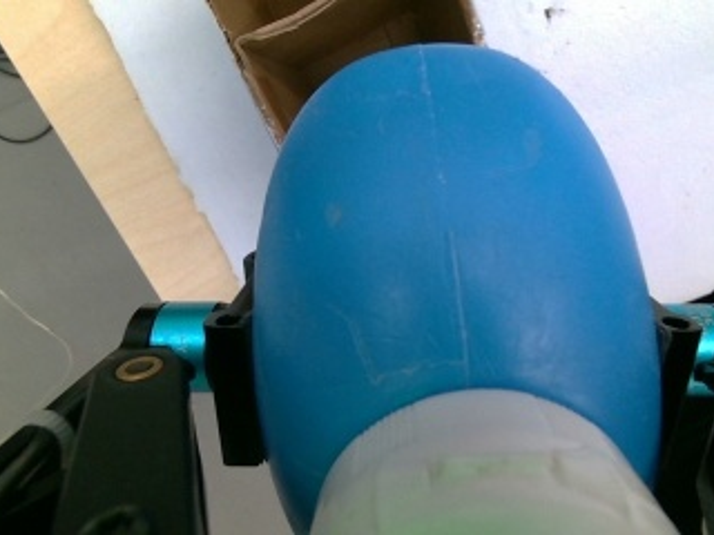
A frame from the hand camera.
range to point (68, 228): 117.2 cm
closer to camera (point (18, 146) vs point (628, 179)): point (628, 179)
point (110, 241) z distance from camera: 117.0 cm
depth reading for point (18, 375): 130.5 cm
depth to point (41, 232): 118.2 cm
